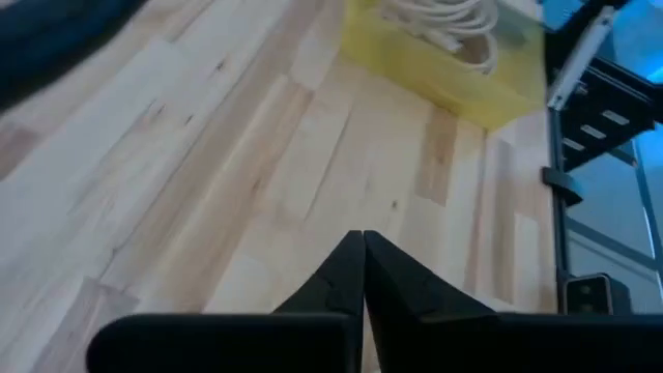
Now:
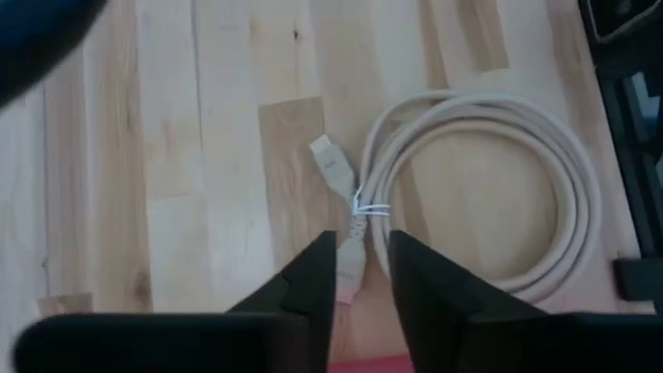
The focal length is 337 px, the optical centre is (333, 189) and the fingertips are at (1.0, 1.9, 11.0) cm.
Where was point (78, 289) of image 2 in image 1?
[129, 289]
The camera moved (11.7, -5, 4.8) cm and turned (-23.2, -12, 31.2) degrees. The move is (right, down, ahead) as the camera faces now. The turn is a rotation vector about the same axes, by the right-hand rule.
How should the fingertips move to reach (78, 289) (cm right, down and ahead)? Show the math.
Same point in image 1: (129, 289)
Lens distortion: small
Corrected for the turn = (129, 289) rotated by (23.2, 12, -31.2) degrees = (259, 213)
Shift in x = 259 - 78 = 181 px
Pixels from centre = 259 - 333 = -74 px
Depth = (focal length * move right - pixels from centre * move ahead) / shift = (337 * 11.7 - (-74) * 4.8) / 181 = (3942.9 - (-355.2)) / 181 = 4298.1 / 181 = 23.7 cm
Right of the camera ≈ -18.2 cm
Down from the camera ≈ 7.1 cm
From the fingertips = (right, down, depth) - fingertips = (-18.2, 7.1, 23.7) - (1.0, 1.9, 11.0) = (-19.2, 5.2, 12.7) cm
Would the fingertips close on that exact spot? no
